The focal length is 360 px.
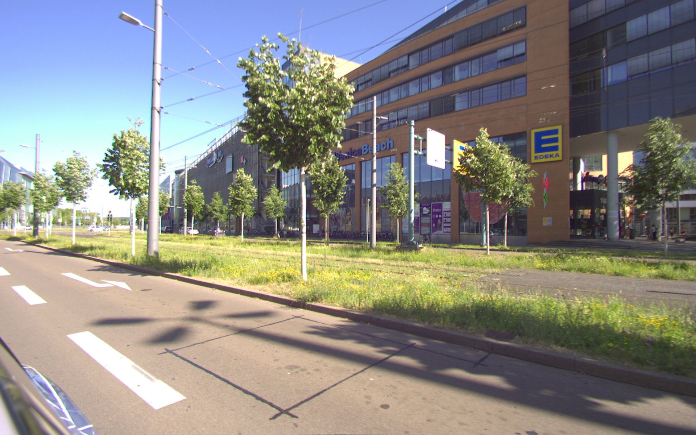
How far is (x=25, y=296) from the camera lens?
25.5 ft

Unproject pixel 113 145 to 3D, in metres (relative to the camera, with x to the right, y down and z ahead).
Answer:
(-9.97, -2.99, 15.74)

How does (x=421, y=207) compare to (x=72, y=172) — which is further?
(x=421, y=207)

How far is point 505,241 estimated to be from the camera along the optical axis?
28.2 meters

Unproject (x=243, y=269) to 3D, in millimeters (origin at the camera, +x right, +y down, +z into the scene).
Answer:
(-3134, 1632, 11440)

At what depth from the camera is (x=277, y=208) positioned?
48826mm

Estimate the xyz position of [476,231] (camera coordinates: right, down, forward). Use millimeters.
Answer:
(14997, 1651, 40469)

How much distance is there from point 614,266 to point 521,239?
2154cm

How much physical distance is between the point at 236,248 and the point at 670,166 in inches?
1135

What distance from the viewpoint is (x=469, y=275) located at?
12.8 meters

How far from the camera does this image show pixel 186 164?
4353 cm

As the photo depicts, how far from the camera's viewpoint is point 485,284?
1029 centimetres

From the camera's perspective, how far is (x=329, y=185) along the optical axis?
2449 centimetres

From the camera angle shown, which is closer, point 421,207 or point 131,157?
point 131,157

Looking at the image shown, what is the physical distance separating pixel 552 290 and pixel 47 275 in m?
14.5

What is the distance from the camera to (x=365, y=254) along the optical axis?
63.4 ft

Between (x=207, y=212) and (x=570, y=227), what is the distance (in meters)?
53.2

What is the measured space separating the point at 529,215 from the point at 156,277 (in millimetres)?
32219

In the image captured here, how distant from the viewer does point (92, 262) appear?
1493cm

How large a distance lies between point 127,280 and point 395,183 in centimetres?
2777

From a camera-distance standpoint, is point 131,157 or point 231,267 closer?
point 231,267

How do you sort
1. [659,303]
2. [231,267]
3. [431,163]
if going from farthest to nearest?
[431,163] > [231,267] > [659,303]

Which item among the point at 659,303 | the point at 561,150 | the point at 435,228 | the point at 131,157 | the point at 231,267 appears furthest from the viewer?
the point at 435,228
